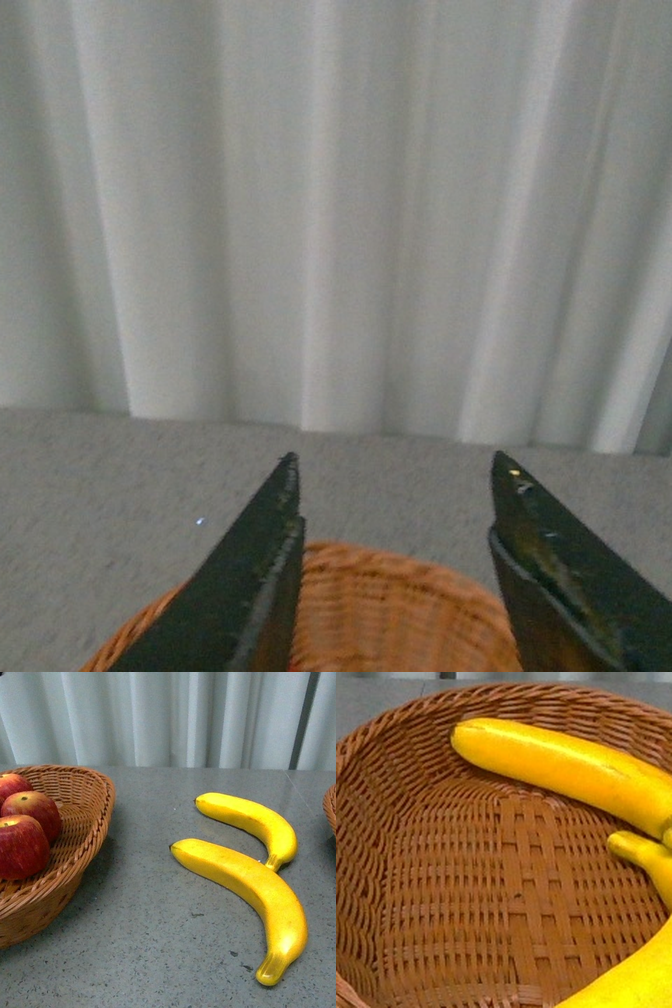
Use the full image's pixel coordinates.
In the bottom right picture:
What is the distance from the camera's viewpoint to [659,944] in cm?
25.4

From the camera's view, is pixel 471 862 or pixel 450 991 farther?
pixel 471 862

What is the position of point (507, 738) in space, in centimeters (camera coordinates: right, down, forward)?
(0.2, -7.0, 39.4)

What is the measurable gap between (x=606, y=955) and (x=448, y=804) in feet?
0.50

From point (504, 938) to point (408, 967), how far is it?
0.05 meters

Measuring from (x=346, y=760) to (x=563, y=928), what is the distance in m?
0.16

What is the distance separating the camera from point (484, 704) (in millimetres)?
419

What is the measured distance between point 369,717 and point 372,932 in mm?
294

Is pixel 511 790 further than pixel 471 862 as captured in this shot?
Yes

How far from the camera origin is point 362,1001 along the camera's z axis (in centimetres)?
19.6

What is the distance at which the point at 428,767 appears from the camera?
15.88 inches

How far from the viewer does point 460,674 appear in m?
0.64

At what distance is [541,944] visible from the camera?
301 millimetres

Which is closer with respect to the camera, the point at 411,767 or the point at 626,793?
the point at 626,793

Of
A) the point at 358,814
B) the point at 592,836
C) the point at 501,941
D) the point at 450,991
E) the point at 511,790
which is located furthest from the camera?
the point at 511,790

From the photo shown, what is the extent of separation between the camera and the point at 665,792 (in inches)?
13.32

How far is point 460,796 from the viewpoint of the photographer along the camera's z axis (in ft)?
1.32

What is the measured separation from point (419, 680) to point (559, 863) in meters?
0.35

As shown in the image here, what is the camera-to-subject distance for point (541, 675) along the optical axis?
658 millimetres

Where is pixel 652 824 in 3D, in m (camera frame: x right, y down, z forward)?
(0.083, -0.009, 0.335)

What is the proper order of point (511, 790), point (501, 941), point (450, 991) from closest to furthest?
point (450, 991) → point (501, 941) → point (511, 790)

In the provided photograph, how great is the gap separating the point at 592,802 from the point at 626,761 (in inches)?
1.32

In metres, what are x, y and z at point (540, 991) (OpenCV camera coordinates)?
(0.016, 0.070, 0.278)
